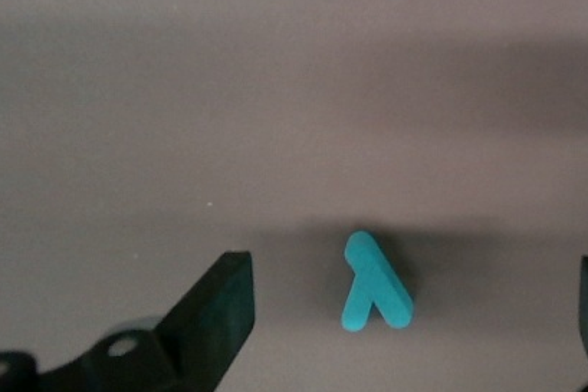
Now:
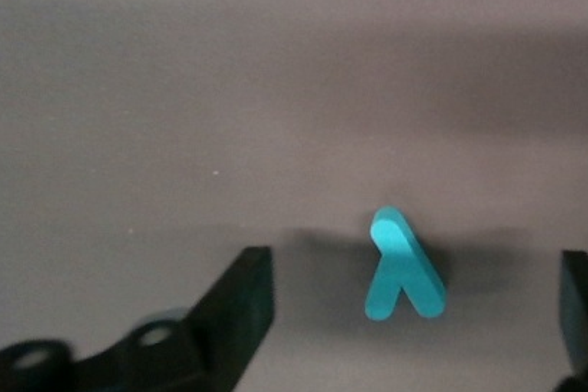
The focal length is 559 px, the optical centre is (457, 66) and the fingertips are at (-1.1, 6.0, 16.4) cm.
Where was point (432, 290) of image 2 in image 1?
[400, 303]
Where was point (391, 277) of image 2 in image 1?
[364, 293]
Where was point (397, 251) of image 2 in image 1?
[369, 271]
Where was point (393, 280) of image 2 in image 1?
[365, 296]
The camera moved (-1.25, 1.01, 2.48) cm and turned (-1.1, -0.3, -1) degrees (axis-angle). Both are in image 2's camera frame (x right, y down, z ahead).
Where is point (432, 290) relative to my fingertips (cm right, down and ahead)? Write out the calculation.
In image 1: (400, 303)
Lens distortion: small
Corrected for the turn = (400, 303) rotated by (1.1, 0.3, 1) degrees = (399, 289)
Parallax in x = 399 - 432 = -33 px
Pixels from centre = 399 - 457 = -58 px
Depth = (focal length * move right - pixels from centre * move ahead) / parallax = (559 * (-1.25) - (-58) * 2.48) / (-33) = (-698.75 - (-143.84)) / (-33) = -554.91 / (-33) = 16.8 cm
Right of the camera = (x - centre x) * depth / focal length = (432 - 457) * 16.8 / 559 = -0.8 cm
Down from the camera = (y - centre y) * depth / focal length = (290 - 66) * 16.8 / 559 = 6.7 cm
Offset = (right, down, depth) - fingertips = (-0.8, 6.7, 16.8) - (-1.1, 6.0, 16.4) = (0.3, 0.7, 0.4) cm
Between the fingers? yes
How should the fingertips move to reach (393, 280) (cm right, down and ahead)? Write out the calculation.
In image 1: (365, 296)
Lens distortion: small
Corrected for the turn = (365, 296) rotated by (1.1, 0.3, 1) degrees = (365, 282)
Parallax in x = 365 - 393 = -28 px
Pixels from centre = 365 - 457 = -92 px
Depth = (focal length * move right - pixels from centre * move ahead) / parallax = (559 * (-1.25) - (-92) * 2.48) / (-28) = (-698.75 - (-228.16)) / (-28) = -470.59 / (-28) = 16.8 cm
Right of the camera = (x - centre x) * depth / focal length = (393 - 457) * 16.8 / 559 = -1.9 cm
Down from the camera = (y - centre y) * depth / focal length = (280 - 66) * 16.8 / 559 = 6.4 cm
Offset = (right, down, depth) - fingertips = (-1.9, 6.4, 16.8) - (-1.1, 6.0, 16.4) = (-0.8, 0.4, 0.4) cm
Between the fingers? yes
